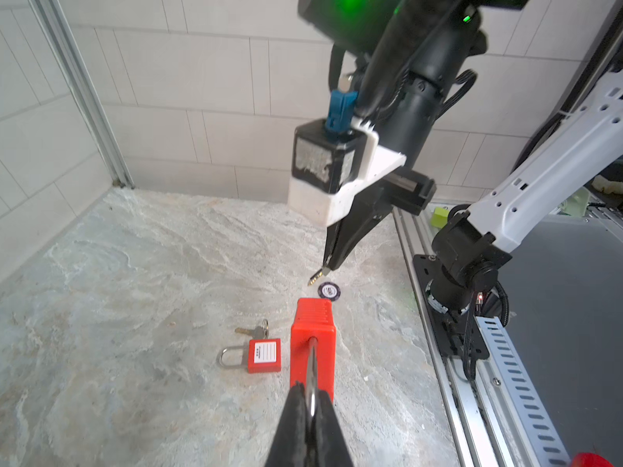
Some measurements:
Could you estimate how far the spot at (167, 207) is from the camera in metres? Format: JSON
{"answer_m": 0.617}
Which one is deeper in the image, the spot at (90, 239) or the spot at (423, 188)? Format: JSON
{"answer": "spot at (90, 239)"}
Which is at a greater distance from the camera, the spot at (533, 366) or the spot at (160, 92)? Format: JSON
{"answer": "spot at (160, 92)"}
